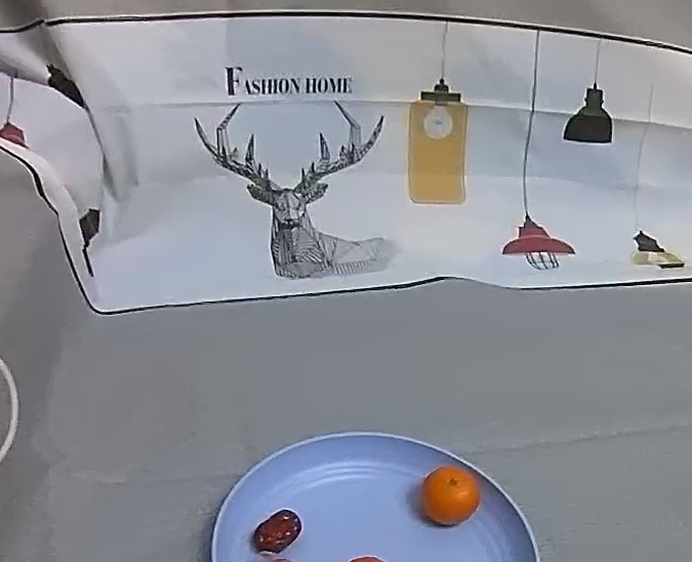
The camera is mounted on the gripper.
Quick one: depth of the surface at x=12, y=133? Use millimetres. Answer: About 587 millimetres
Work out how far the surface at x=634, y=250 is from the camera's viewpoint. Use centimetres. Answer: About 79.5 centimetres
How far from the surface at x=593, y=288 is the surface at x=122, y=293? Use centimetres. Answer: About 45.1 centimetres
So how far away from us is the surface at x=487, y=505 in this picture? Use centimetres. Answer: About 47.6 centimetres
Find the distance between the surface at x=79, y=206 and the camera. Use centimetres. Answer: About 64.9 centimetres
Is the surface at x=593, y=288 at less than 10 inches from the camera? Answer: No
